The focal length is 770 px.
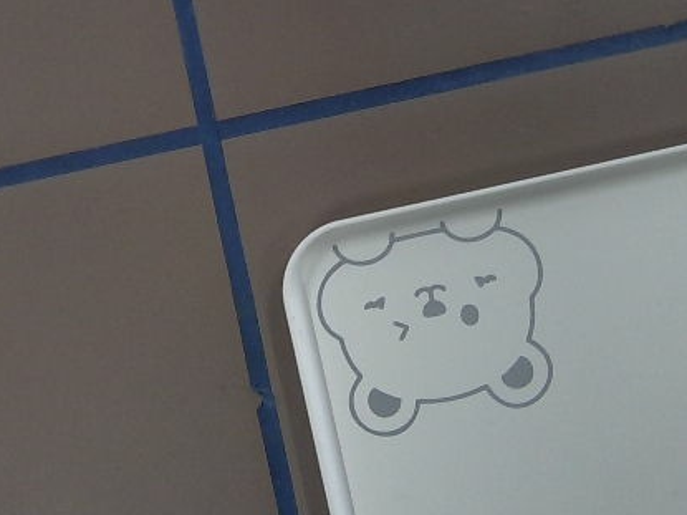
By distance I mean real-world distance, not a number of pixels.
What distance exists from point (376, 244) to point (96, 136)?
152 millimetres

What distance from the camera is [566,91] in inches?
15.28

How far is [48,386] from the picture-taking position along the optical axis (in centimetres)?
39.0

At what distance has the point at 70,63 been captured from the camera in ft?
1.257

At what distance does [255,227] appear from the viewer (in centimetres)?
38.9

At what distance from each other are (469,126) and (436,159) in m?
0.023

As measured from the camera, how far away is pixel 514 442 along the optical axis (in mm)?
393

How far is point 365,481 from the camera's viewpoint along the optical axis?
1.288ft

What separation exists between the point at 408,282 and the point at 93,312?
16.1 centimetres

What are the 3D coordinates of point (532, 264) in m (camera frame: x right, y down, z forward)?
(0.094, 0.003, 0.390)

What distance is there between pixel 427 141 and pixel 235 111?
9.8 centimetres

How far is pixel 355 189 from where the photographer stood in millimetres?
389

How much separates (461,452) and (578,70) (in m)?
0.200

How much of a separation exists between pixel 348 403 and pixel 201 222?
4.64 inches

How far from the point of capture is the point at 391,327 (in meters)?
0.390

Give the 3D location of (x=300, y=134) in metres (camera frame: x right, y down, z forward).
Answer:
(-0.022, -0.062, 0.387)

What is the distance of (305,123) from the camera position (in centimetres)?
38.7

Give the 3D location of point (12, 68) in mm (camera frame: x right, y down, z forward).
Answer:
(-169, -96, 383)
